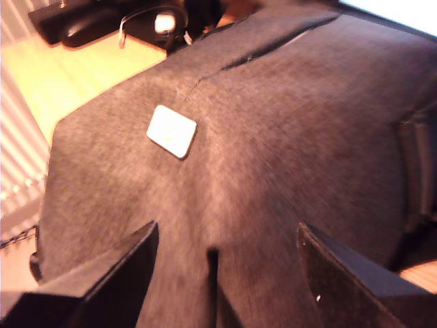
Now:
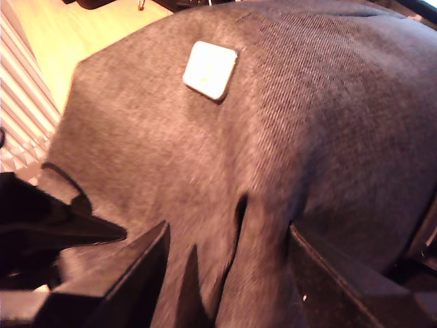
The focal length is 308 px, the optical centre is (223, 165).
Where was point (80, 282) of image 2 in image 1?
on the gripper
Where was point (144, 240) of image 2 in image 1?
on the gripper
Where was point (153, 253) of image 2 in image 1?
on the gripper
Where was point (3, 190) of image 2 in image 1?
moved
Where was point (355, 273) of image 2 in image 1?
on the gripper
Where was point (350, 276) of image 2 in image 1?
on the gripper
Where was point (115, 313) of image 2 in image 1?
on the gripper
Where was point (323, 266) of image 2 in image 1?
on the gripper
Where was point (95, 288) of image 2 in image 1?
on the gripper
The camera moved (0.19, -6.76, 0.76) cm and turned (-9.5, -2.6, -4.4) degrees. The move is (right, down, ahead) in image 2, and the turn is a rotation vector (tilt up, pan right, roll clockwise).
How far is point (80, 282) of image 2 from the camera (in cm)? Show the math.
Match in image 1: it moves with the camera, so can't triangulate
Depth ≈ 8.3 cm
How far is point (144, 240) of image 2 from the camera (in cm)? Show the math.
Match in image 1: it moves with the camera, so can't triangulate
Depth ≈ 10.9 cm
